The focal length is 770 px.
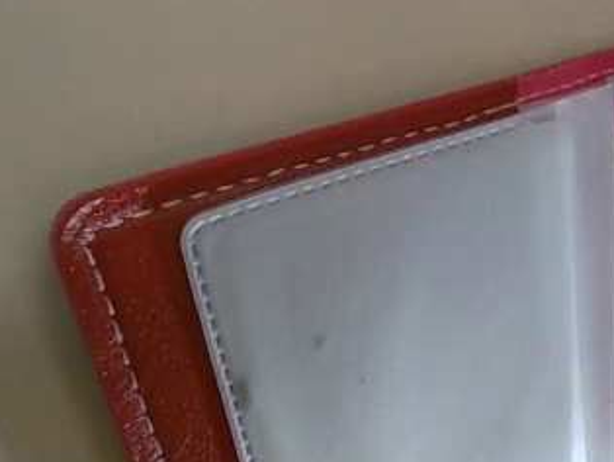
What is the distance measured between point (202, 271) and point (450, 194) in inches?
1.26

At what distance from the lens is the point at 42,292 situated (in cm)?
8.6

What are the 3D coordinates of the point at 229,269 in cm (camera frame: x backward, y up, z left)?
(-8.8, -0.4, 0.8)

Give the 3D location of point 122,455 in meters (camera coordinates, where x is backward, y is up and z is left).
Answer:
(-0.093, -0.027, 0.022)

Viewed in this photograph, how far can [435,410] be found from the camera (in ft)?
0.335

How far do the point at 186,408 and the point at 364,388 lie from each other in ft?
0.073

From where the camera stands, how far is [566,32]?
0.350 feet

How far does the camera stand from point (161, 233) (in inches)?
3.35

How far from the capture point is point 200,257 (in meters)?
0.086

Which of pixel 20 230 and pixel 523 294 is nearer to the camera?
pixel 20 230

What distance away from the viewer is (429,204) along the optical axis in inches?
3.74

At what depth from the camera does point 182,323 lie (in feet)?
0.289

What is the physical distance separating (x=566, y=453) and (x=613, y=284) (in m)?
0.028

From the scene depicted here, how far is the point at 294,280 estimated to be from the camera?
3.56 inches

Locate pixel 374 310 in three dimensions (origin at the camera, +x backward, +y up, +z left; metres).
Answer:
(-0.095, -0.010, -0.008)

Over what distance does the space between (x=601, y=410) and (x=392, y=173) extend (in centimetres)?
5.7

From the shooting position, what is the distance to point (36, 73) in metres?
0.081
